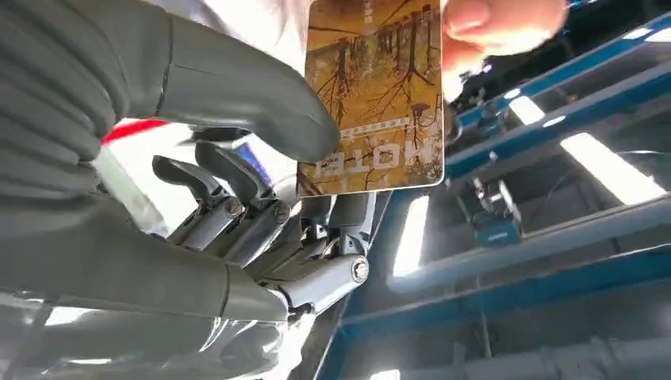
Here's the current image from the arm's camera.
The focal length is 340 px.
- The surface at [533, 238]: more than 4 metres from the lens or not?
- No
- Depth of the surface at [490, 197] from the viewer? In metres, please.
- 2.27 metres
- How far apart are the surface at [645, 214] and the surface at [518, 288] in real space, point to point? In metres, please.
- 0.85 metres
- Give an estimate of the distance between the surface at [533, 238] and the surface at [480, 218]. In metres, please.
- 0.39 metres
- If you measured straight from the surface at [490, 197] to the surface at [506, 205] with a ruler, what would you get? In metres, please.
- 0.10 metres
